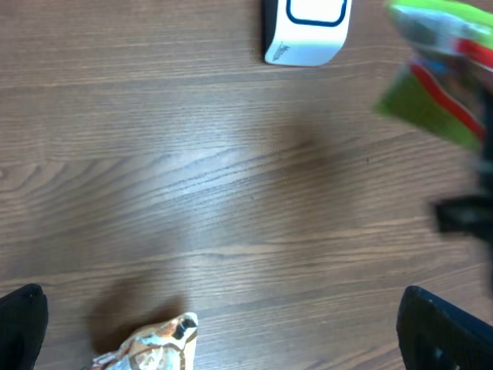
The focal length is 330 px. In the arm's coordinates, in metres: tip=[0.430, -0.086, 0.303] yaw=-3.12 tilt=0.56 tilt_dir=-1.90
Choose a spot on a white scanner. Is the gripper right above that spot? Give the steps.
White scanner: at (306, 24)
Going straight down, the gripper lands at: (162, 230)
Error right in the image ≈ 0.153 m
Error up in the image ≈ 0.237 m
Image right, in the arm's axes = (cos(yaw), sin(yaw)) = (cos(-3.12), sin(-3.12)) = (-1.000, -0.022)
Image up, in the arm's axes = (-sin(yaw), cos(yaw)) = (0.022, -1.000)
Move = error right × image right + error up × image up = 0.153 × (-1.000, -0.022) + 0.237 × (0.022, -1.000) = (-0.148, -0.240) m
Target = tip + move = (0.430, -0.086) + (-0.148, -0.240) = (0.282, -0.326) m
Distance to move = √((-0.148)² + (-0.240)²) = 0.282 m
Lined up (within 0.02 m)? 0.282 ≥ 0.02, so no
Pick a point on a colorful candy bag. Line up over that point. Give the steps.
Colorful candy bag: at (478, 56)
Going straight down, the gripper lands at: (162, 230)
Error right in the image ≈ 0.174 m
Error up in the image ≈ 0.120 m
Image right, in the arm's axes = (cos(yaw), sin(yaw)) = (cos(-3.12), sin(-3.12)) = (-1.000, -0.022)
Image up, in the arm's axes = (-sin(yaw), cos(yaw)) = (0.022, -1.000)
Move = error right × image right + error up × image up = 0.174 × (-1.000, -0.022) + 0.120 × (0.022, -1.000) = (-0.171, -0.124) m
Target = tip + move = (0.430, -0.086) + (-0.171, -0.124) = (0.259, -0.210) m
Distance to move = √((-0.171)² + (-0.124)²) = 0.211 m
Lined up before the move (within 0.02 m)? 0.211 ≥ 0.02, so no
